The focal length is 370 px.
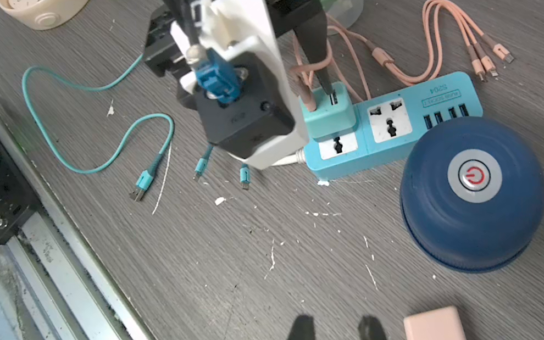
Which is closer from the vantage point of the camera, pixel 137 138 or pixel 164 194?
pixel 164 194

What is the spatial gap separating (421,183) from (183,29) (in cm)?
15.3

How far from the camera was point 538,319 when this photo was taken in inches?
9.81

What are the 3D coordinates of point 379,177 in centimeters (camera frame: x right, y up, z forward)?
(9.9, -0.6, 32.8)

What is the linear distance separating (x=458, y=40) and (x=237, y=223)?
276mm

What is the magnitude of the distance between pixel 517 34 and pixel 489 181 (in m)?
0.214

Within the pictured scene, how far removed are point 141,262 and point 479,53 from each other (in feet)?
1.247

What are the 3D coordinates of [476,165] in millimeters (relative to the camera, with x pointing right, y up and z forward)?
(115, 2, 190)

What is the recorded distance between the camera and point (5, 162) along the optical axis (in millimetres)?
507

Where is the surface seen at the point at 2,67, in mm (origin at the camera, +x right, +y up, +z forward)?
(-364, 140, 600)

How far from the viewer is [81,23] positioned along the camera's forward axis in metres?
0.565

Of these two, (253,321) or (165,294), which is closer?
(253,321)

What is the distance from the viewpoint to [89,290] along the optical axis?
1.378 feet

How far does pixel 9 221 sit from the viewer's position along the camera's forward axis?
1.555ft

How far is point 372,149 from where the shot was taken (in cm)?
30.3

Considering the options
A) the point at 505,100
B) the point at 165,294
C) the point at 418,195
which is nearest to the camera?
the point at 418,195

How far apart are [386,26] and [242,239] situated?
249 mm

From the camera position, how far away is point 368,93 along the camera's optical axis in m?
0.353

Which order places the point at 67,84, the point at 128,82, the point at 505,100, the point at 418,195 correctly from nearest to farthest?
the point at 418,195
the point at 505,100
the point at 128,82
the point at 67,84

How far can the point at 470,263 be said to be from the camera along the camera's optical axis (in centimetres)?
19.9

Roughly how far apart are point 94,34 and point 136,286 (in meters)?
0.329

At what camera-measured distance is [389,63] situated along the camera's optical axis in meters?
0.347

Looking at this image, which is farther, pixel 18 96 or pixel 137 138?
pixel 18 96
